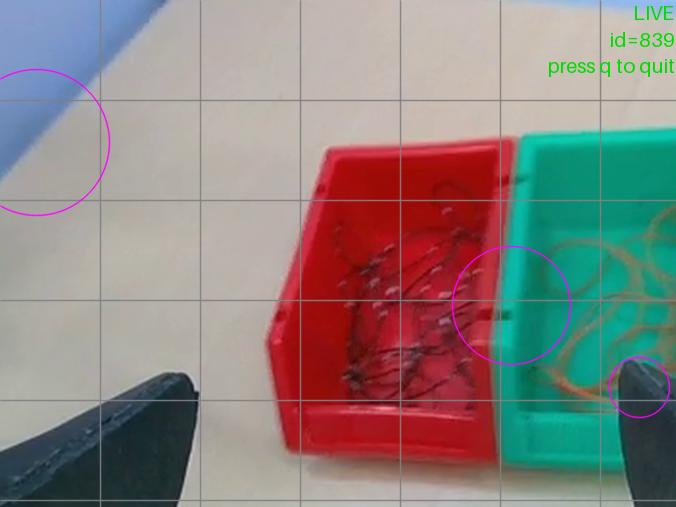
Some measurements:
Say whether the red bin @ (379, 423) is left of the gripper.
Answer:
Yes
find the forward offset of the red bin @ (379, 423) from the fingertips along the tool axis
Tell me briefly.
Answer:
Approximately 12.0 cm.
